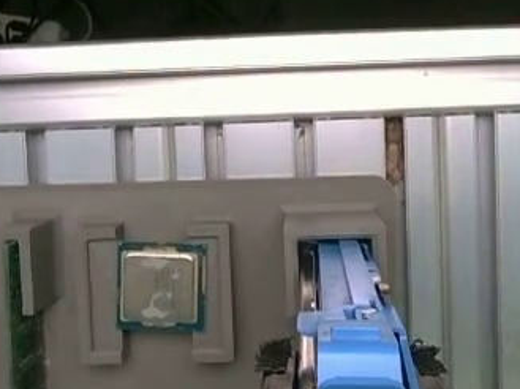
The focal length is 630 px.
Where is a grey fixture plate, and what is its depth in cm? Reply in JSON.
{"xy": [256, 201], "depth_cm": 27.1}
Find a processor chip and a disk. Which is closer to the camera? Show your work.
Processor chip: pixel (162, 287), depth: about 25.9 cm
Disk: pixel (353, 377), depth: about 12.3 cm
Compare the depths: 12.3 < 25.9
Closer to the camera: disk
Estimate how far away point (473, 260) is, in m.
0.279
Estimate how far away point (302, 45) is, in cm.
27.5
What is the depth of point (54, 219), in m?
0.269
